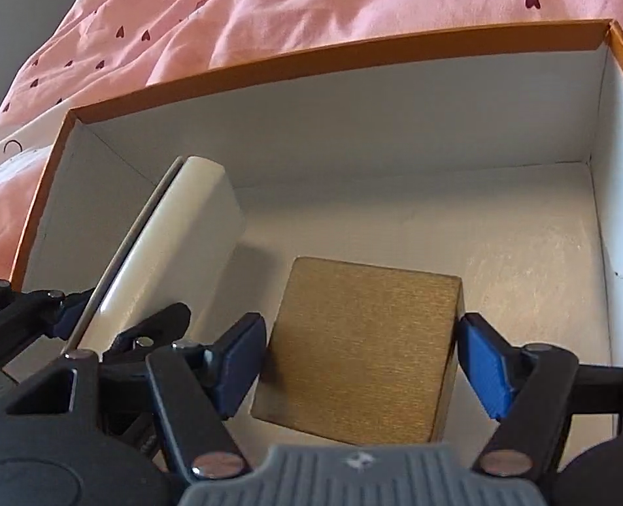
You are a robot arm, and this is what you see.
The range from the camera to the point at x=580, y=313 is 22.3 cm.
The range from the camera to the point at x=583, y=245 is 23.2 cm.
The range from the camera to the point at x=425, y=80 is 20.8 cm.
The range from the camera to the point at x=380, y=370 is 13.1 cm.
